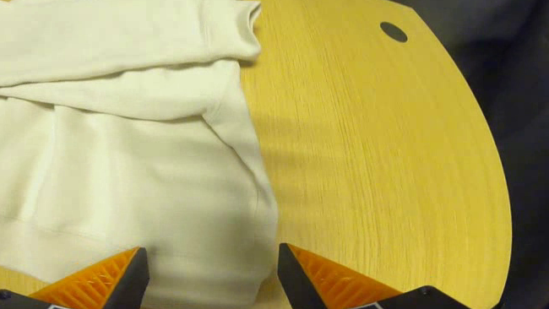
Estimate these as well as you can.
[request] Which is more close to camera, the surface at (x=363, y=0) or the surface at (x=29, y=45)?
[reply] The surface at (x=29, y=45).
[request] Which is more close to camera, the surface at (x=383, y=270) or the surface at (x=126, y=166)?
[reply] The surface at (x=126, y=166).
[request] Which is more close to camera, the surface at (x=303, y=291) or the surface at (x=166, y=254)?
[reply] The surface at (x=303, y=291).
